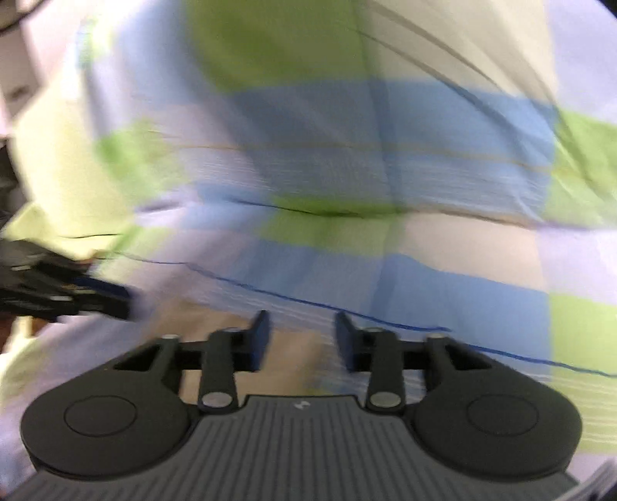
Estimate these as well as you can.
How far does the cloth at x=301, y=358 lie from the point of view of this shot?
21.1 cm

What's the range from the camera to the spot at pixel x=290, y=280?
27.4 cm

